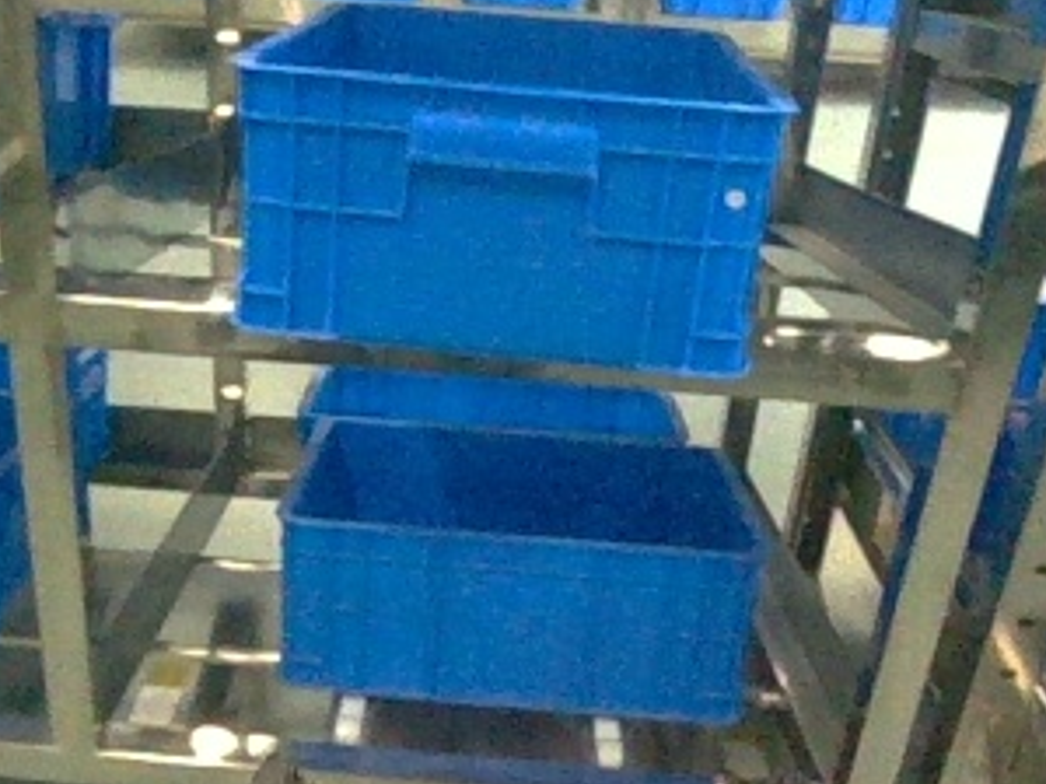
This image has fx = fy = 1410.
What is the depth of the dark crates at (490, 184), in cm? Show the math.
Real size ≈ 30.4 cm
Edges: (241, 161), (766, 211)
Apparent size = √((766 - 241)² + (211 - 161)²) = 527 px
Distance = focal length · real size / apparent size = 1410 · 30.4 / 527 = 81.3 cm
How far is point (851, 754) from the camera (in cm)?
111.6
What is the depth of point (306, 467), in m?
1.333
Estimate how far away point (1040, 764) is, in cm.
108.7
